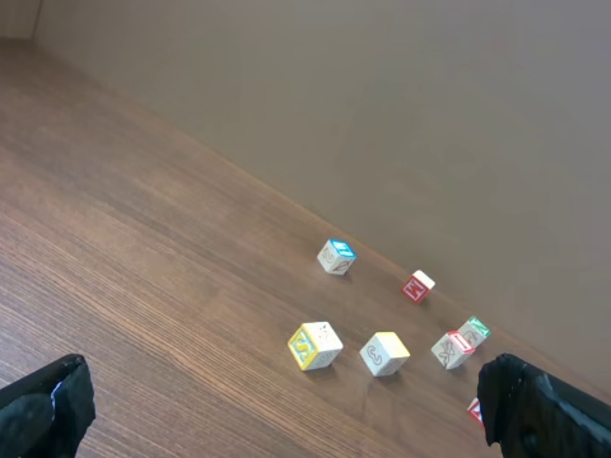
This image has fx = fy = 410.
The photo places the spot at (14, 438) at a depth of 0.068 m.
distance from the spot at (56, 345) to the spot at (303, 354) is roughly 0.184 m
Of the spot at (31, 64) and the spot at (303, 354), the camera is closer to the spot at (303, 354).
A straight line from the spot at (522, 263) to the spot at (327, 216) would be 0.290 m long.
In camera coordinates, the spot at (56, 345) has a depth of 0.252 m.
The spot at (327, 216) sits 0.633 m from the camera.
